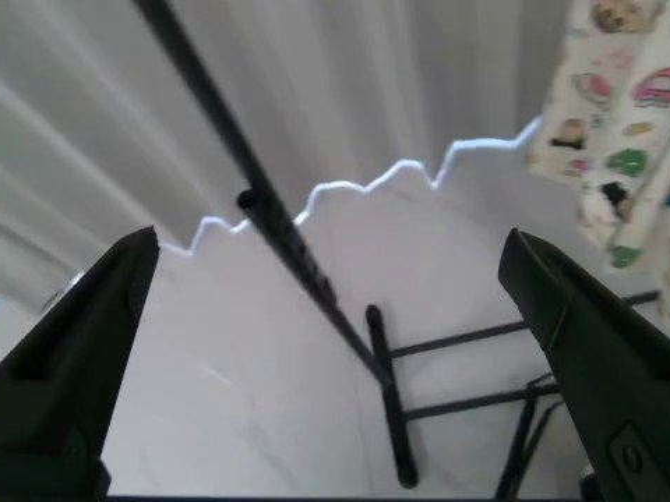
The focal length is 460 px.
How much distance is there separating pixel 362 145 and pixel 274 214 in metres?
0.820

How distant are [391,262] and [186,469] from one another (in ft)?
2.416

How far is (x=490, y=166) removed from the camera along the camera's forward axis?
1292 mm

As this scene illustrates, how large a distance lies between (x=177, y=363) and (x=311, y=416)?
0.426 meters

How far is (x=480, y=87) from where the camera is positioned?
1.155 metres

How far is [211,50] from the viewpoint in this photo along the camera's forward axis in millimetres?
944

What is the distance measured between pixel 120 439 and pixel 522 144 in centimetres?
136.3

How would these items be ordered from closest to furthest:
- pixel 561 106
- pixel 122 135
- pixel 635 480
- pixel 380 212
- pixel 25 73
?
pixel 635 480
pixel 561 106
pixel 25 73
pixel 122 135
pixel 380 212

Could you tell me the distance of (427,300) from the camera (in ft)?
3.751

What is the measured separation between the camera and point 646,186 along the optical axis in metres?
0.542

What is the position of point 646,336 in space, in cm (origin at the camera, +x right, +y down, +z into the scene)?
(9.7, 2.7, 15.0)

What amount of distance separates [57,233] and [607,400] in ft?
4.673

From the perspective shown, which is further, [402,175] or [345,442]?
[402,175]

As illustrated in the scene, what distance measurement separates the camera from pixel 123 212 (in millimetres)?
1264

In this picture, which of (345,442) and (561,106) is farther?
(345,442)

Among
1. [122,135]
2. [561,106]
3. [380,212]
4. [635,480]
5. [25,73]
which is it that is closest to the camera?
[635,480]

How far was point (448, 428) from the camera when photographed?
97.8cm

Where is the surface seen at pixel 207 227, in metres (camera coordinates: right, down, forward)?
(-0.416, -0.074, 1.449)

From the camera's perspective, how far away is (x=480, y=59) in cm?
108.5

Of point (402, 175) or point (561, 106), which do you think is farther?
point (402, 175)

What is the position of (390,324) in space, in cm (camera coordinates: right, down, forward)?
(13.5, 18.2, 114.0)

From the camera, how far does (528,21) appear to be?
997 millimetres

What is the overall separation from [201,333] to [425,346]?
618 mm
